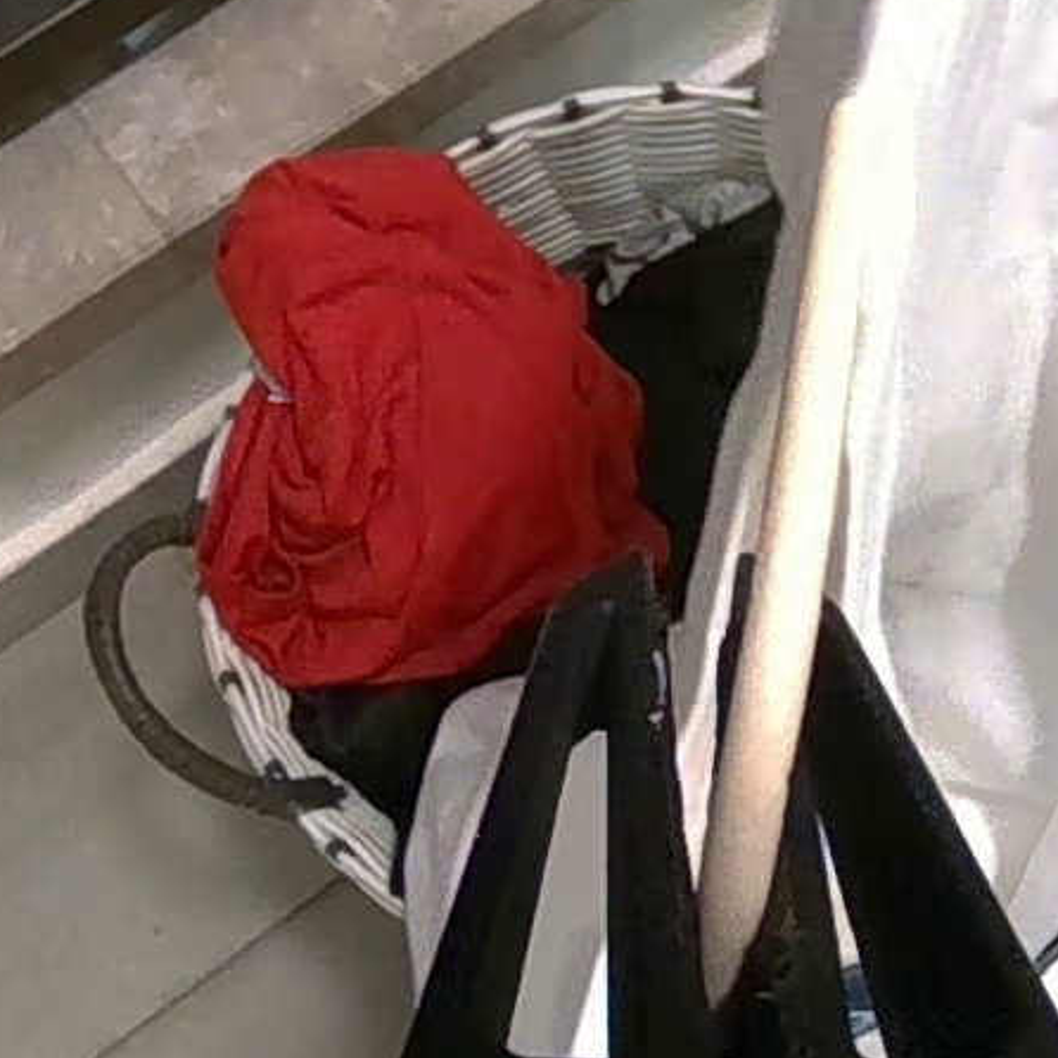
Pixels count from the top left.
**Question:** Looking at the red cloth, how wide is it? Use cm.
**Answer:** 15.8 centimetres

